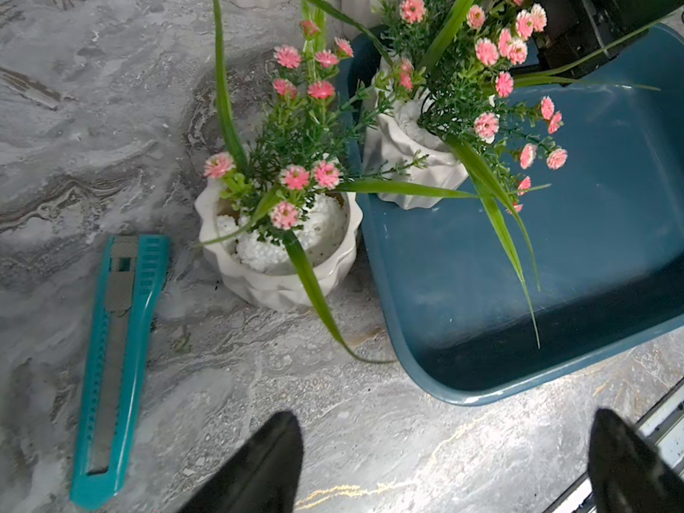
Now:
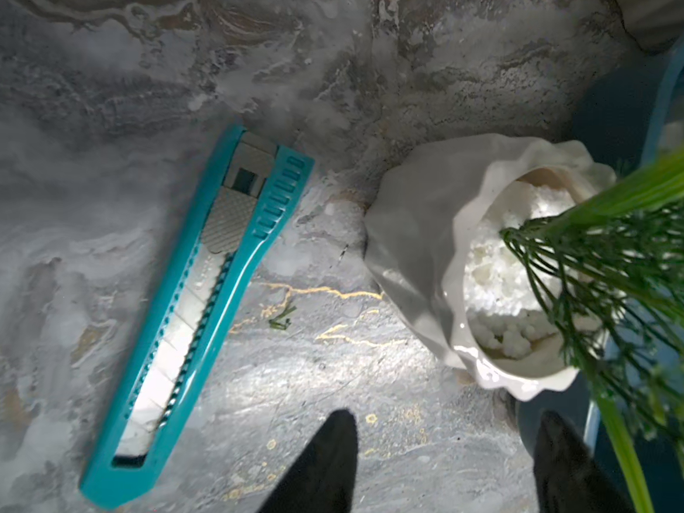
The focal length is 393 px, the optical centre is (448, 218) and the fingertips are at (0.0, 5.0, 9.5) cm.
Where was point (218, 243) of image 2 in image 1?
[117, 307]
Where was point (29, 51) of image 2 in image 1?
out of view
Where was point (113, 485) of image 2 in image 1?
[90, 490]
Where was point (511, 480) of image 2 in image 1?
[439, 411]
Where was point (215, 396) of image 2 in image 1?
[154, 415]
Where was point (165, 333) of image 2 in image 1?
[102, 377]
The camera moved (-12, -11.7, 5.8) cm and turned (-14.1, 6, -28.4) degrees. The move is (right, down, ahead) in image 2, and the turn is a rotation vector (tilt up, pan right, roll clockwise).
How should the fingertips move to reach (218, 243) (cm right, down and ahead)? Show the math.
Match in image 1: (117, 307)
Lens distortion: small
Without the rotation = (117, 307) rotated by (14.1, -6, 28.4) degrees = (52, 16)
Parallax in y = 16 - 243 = -227 px
Pixels from centre = 16 - 218 = -202 px
Depth = (focal length · move down - pixels from centre · move ahead) / parallax = (393 · (-11.7) - (-202) · 5.8) / (-227) = (-4598.1 - (-1171.6)) / (-227) = -3426.5 / (-227) = 15.1 cm
Right of the camera = (x - centre x) · depth / focal length = (218 - 448) · 15.1 / 393 = -8.8 cm
Down from the camera = (y - centre y) · depth / focal length = (243 - 218) · 15.1 / 393 = 1.0 cm
Offset = (right, down, depth) - fingertips = (-8.8, 1.0, 15.1) - (0.0, 5.0, 9.5) = (-8.8, -4.0, 5.6) cm
Between the fingers? no
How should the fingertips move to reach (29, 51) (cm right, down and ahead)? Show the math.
Match in image 1: out of view, so can't triangulate
Estimated depth ≈ 12.7 cm
Right of the camera ≈ -13.6 cm
Down from the camera ≈ -5.0 cm
Offset = (right, down, depth) - fingertips = (-13.6, -5.0, 12.7) - (0.0, 5.0, 9.5) = (-13.6, -10.0, 3.2) cm
Between the fingers? no
